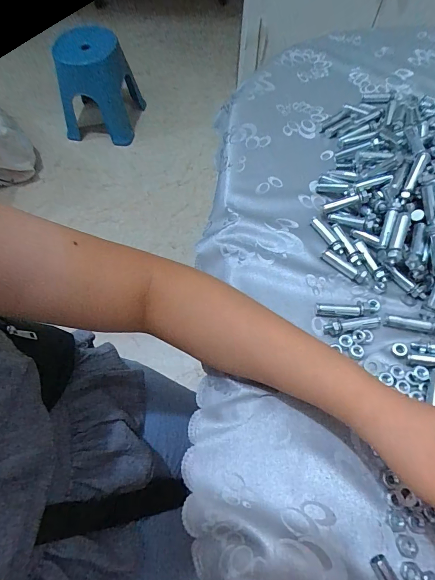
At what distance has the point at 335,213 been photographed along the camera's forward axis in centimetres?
38.9

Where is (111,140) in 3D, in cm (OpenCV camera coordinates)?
(-47.3, -66.5, 151.7)

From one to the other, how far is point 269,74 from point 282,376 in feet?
1.617

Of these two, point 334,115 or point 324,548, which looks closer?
point 324,548

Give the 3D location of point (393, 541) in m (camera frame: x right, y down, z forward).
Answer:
(0.133, 0.190, 0.258)

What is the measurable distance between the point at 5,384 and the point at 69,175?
4.527 feet

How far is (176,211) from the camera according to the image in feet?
4.440

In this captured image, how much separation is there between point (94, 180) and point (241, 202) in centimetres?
119.2

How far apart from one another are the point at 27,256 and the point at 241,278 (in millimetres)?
199

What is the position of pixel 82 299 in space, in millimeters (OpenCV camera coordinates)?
(-113, 8, 286)

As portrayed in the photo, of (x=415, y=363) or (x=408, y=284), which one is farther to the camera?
(x=408, y=284)

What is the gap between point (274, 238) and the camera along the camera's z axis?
0.382 metres

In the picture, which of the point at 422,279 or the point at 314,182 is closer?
the point at 422,279

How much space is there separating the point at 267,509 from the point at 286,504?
0.050 feet

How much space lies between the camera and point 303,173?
429mm

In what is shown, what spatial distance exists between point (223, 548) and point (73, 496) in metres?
0.195

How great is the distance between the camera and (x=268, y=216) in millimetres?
398

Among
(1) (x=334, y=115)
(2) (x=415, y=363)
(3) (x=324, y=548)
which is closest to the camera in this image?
(3) (x=324, y=548)

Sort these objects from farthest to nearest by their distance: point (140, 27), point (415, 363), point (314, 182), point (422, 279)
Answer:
point (140, 27) → point (314, 182) → point (422, 279) → point (415, 363)

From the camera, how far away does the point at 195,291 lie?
301 millimetres

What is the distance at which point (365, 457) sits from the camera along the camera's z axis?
0.934ft

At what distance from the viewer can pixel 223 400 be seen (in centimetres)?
31.0

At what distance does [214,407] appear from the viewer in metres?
0.312
